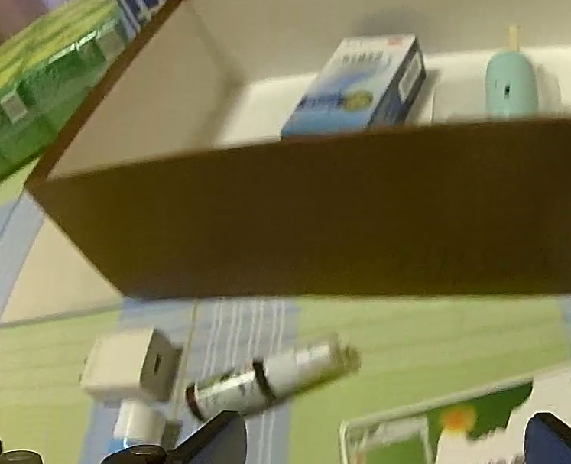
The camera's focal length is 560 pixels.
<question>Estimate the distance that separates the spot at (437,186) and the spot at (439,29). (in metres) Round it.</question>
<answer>0.25 m.</answer>
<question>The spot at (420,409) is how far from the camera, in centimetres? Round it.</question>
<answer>23 cm.</answer>
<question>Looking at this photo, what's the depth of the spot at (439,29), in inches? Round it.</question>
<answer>17 in.</answer>
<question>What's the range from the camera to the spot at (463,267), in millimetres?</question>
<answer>277 mm.</answer>
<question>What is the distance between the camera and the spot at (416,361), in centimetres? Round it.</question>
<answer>28 cm.</answer>
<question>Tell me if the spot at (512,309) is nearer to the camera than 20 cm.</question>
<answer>No.</answer>
